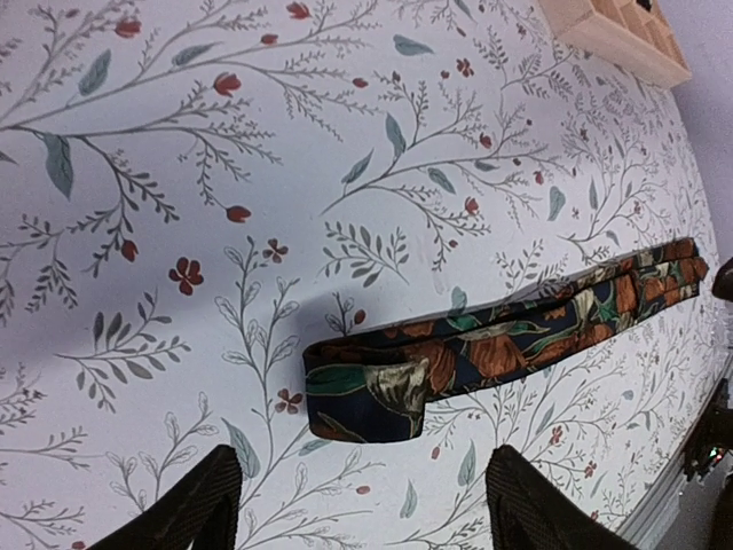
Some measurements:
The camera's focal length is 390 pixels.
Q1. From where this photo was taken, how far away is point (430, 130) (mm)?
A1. about 237 mm

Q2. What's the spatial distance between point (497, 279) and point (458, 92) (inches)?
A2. about 5.2 in

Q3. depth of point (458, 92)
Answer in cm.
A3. about 25.1 cm

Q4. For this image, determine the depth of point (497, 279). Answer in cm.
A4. about 24.6 cm

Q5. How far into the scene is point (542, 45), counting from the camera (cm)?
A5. about 30.6 cm

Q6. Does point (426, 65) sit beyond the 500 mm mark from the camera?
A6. no

